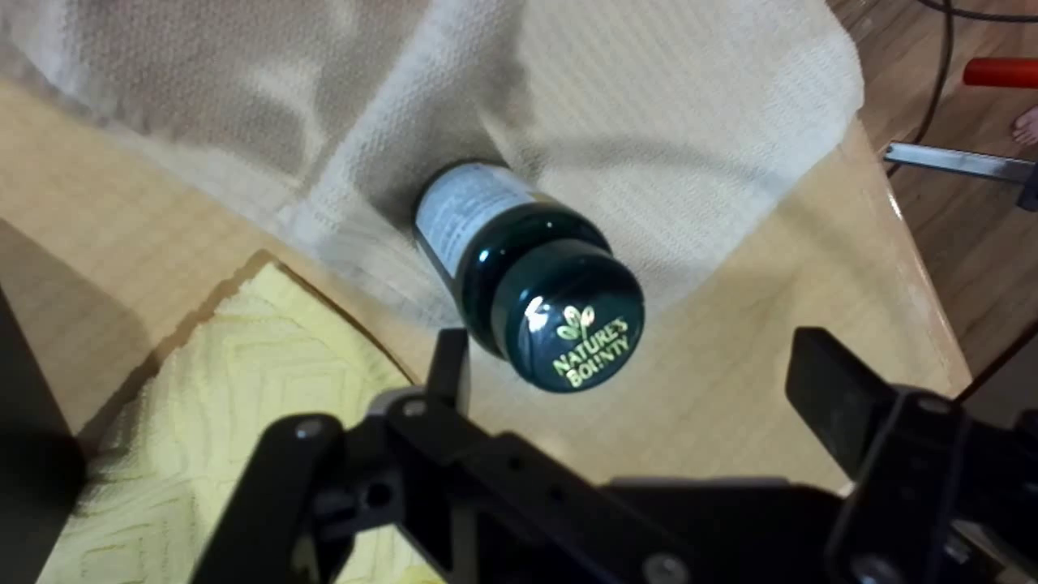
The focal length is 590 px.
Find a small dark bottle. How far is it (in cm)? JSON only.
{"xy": [546, 293], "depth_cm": 14.8}
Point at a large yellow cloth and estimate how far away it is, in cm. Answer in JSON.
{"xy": [276, 362], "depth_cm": 23.4}
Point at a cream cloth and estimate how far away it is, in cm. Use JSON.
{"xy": [665, 108], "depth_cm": 24.9}
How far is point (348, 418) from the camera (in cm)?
25.6
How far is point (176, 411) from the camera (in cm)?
22.6
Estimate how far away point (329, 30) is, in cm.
20.0
